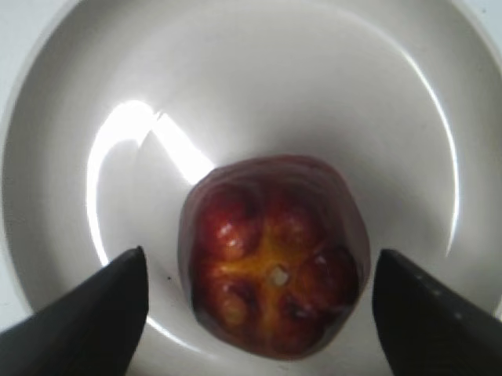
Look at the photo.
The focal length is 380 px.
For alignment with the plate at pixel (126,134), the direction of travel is left.
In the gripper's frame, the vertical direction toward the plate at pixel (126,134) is up.
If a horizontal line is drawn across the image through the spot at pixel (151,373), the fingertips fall above it.
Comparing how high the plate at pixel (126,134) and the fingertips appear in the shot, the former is higher.
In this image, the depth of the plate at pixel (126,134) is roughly 0.173 m.
